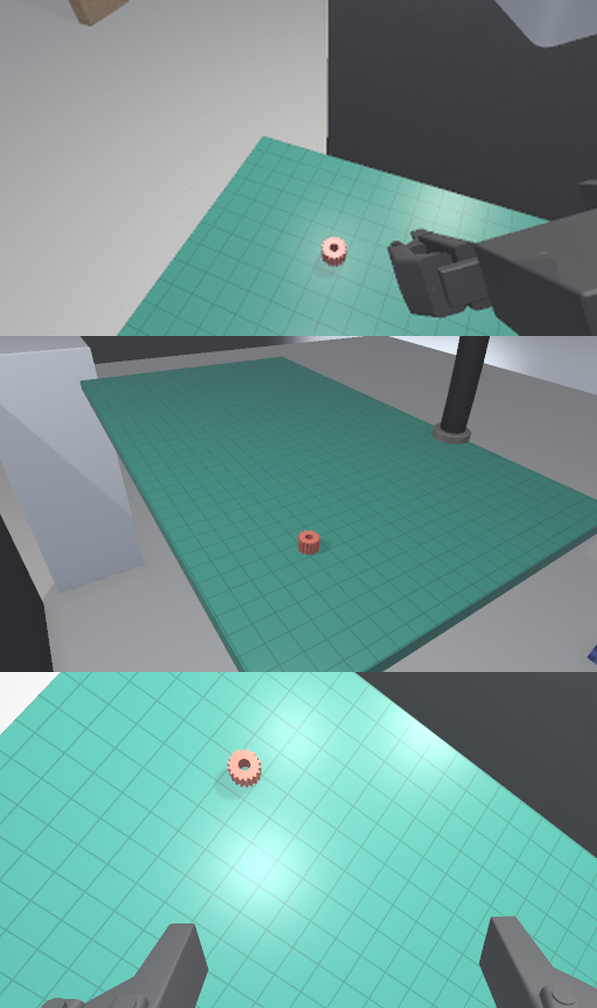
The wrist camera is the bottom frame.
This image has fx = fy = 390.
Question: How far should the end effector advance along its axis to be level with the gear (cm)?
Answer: 31.8 centimetres

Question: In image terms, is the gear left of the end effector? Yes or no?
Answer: yes

